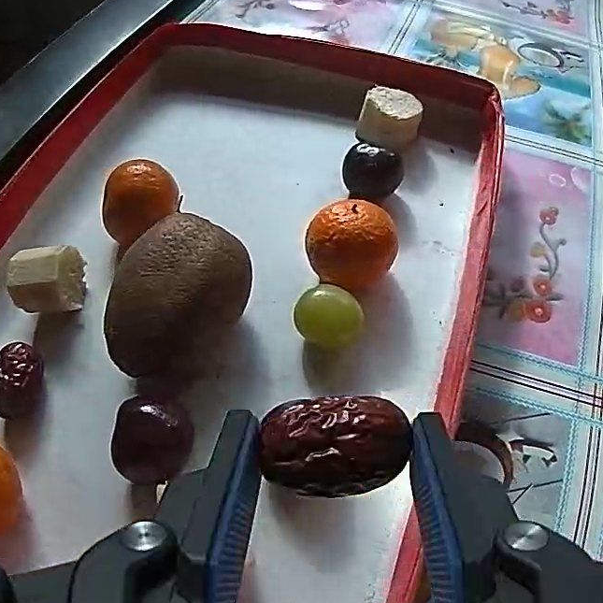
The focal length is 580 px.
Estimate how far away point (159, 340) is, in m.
0.178
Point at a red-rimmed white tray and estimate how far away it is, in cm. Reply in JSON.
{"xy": [250, 117], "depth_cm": 29.2}
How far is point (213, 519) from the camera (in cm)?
8.3
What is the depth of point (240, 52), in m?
0.307
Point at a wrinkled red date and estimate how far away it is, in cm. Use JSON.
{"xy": [349, 441], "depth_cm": 11.0}
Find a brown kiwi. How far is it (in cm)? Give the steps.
Position in the image: (182, 281)
Edges: (121, 369), (222, 229)
Size in the image = √((222 - 121)² + (369 - 229)²) = 173 px
Physical size ≈ 5.9 cm
Depth = focal length · physical size / size in the image = 580 · 5.9 / 173 = 19.8 cm
